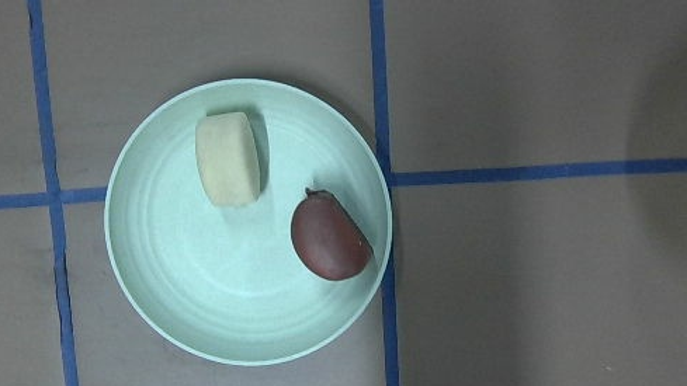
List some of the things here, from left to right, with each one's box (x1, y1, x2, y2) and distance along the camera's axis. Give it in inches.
1. light green plate: [105, 79, 392, 365]; 18.8 in
2. dark red toy eggplant: [291, 189, 372, 281]; 17.0 in

